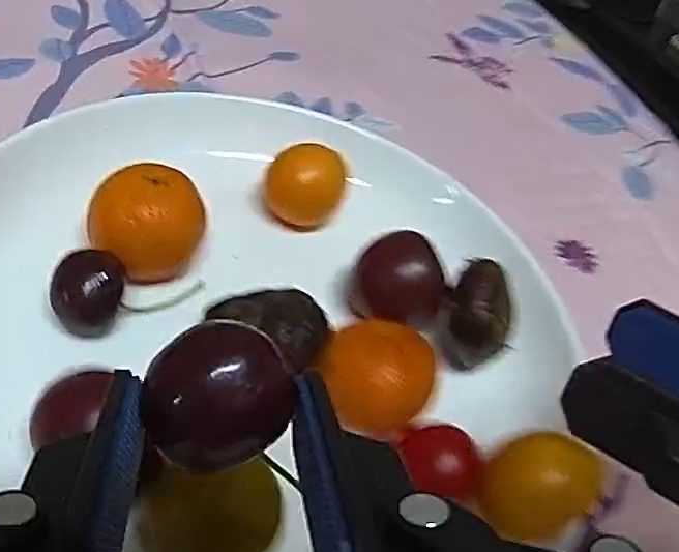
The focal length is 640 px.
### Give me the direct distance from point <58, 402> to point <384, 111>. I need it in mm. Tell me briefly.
Somewhere around 278 millimetres.

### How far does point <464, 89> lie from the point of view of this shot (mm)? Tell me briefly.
About 431 millimetres.

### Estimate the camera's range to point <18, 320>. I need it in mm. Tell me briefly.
Approximately 204 millimetres.

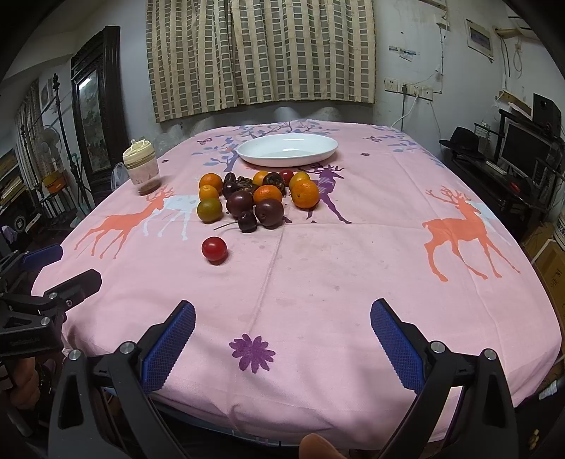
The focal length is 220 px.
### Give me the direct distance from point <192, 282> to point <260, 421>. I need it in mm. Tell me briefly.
Somewhere around 162 millimetres.

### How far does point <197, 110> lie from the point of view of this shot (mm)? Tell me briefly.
About 1143 millimetres.

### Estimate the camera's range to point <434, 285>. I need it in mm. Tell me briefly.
Approximately 191 millimetres.

